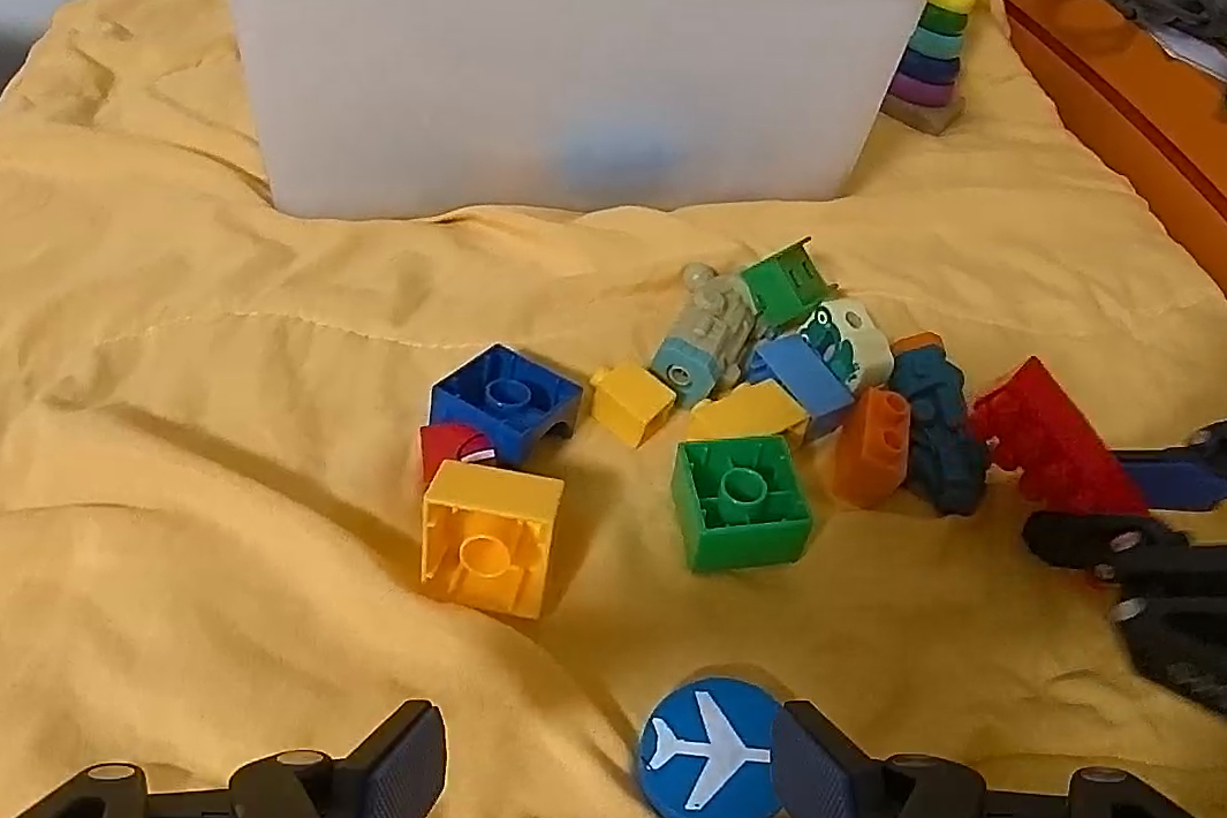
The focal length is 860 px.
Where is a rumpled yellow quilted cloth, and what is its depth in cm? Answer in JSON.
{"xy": [66, 422], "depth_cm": 22.5}
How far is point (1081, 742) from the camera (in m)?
0.20
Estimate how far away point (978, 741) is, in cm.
20.3
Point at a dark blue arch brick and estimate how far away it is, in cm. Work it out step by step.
Pixel: (506, 399)
Edges: (447, 374), (567, 437)
Size in pixels = √((567 - 447)² + (437 - 374)²) = 136 px
Actual size ≈ 4.0 cm
Distance = focal length × actual size / size in pixels = 860 × 4.0 / 136 = 25.3 cm
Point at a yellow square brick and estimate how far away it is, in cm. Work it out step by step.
Pixel: (489, 539)
Edges: (471, 610), (498, 469)
Size in pixels = √((498 - 471)² + (610 - 469)²) = 144 px
Actual size ≈ 3.6 cm
Distance = focal length × actual size / size in pixels = 860 × 3.6 / 144 = 21.5 cm
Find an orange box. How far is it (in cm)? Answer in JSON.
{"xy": [1171, 134], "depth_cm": 36.5}
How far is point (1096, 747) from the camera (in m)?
0.20
